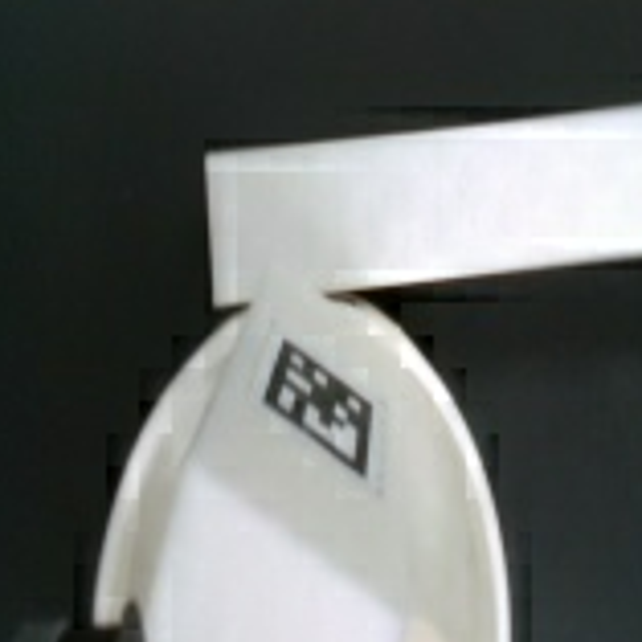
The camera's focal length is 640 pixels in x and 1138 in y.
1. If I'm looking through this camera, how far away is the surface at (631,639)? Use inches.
around 7.5 in
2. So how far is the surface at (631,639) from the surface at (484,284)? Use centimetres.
around 7.7 cm
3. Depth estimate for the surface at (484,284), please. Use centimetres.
around 18.3 cm
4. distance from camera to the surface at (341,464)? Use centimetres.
around 11.2 cm
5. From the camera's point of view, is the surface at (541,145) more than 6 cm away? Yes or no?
yes
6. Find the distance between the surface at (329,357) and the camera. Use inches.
around 5.3 in
